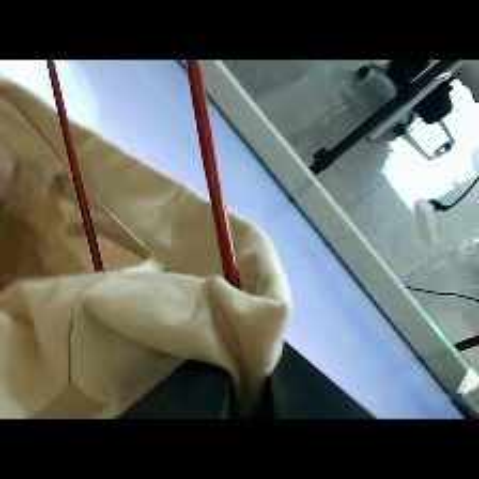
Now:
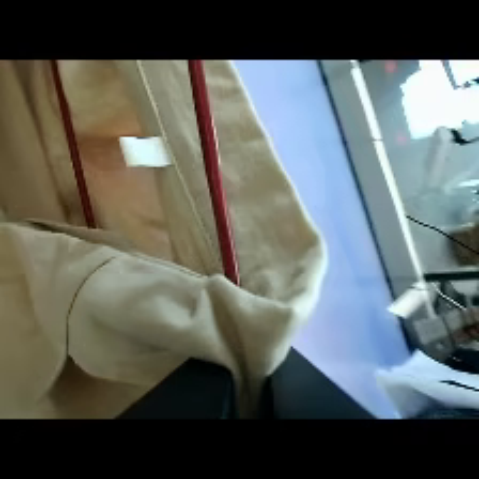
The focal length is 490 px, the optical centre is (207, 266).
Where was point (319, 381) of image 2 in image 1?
on the gripper
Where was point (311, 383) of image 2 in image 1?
on the gripper
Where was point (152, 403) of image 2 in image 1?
on the gripper
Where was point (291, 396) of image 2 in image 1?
on the gripper
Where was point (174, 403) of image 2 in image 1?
on the gripper
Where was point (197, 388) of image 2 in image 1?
on the gripper
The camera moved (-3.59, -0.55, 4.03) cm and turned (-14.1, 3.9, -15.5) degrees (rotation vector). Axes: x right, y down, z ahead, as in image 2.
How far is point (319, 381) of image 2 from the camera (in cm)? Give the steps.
Same point in image 1: it moves with the camera, so can't triangulate
Depth by eye ≈ 12.3 cm
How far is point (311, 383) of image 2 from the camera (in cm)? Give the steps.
Same point in image 1: it moves with the camera, so can't triangulate
Depth by eye ≈ 12.0 cm
